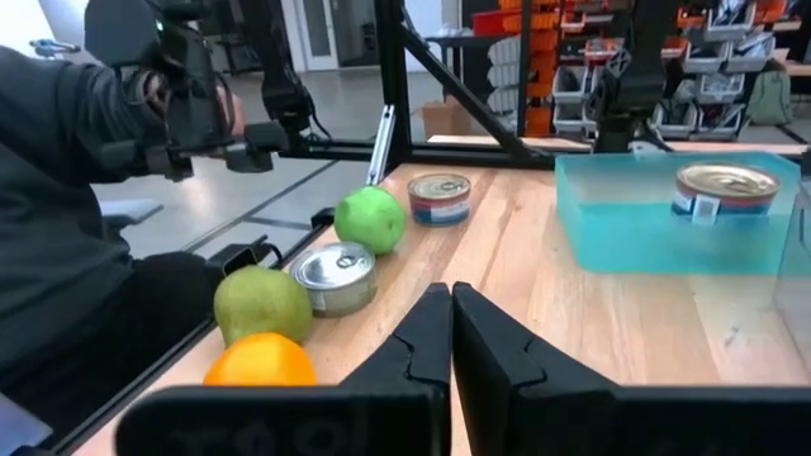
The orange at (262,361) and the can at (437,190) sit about 34.2 cm from each other.
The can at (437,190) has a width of 7.6 cm.
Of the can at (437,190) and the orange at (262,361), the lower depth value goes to the orange.
